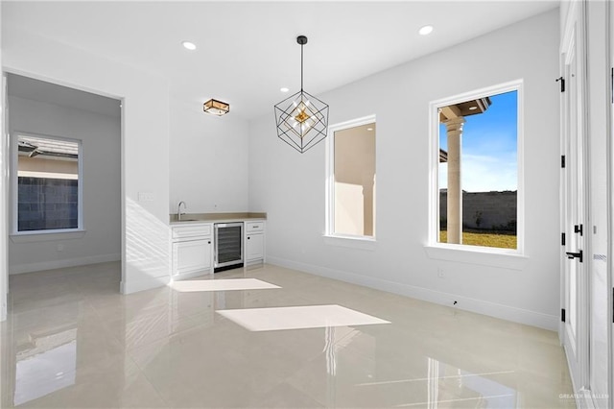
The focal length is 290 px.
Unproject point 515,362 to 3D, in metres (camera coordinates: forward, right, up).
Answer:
(2.12, 1.54, -1.16)

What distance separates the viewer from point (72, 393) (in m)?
1.76

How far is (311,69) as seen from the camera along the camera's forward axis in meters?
3.87

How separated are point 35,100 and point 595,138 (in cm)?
721

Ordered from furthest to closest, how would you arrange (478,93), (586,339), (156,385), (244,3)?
(478,93) > (244,3) > (156,385) > (586,339)

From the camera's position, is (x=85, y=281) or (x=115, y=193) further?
(x=115, y=193)

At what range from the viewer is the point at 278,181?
5496 millimetres

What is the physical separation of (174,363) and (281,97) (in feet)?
13.5

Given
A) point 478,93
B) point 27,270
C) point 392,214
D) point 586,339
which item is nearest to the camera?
point 586,339

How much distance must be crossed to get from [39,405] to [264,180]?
4.52m

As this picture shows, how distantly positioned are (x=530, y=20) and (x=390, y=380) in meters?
3.42

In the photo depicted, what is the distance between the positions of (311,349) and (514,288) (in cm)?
210

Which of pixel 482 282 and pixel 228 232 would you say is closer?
pixel 482 282

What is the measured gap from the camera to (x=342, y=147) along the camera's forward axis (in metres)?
4.68

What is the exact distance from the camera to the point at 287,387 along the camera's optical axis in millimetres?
1832

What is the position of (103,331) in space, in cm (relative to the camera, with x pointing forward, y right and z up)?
(262, -186, -116)

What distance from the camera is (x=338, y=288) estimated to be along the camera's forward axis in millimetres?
4012

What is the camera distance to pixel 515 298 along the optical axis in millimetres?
2824

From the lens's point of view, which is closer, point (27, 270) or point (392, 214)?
point (392, 214)

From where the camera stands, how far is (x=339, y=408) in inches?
64.6

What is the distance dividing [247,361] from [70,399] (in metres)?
1.05

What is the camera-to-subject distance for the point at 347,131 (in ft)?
15.0

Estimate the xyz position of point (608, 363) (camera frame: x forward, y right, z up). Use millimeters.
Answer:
(1125, 1179, -621)
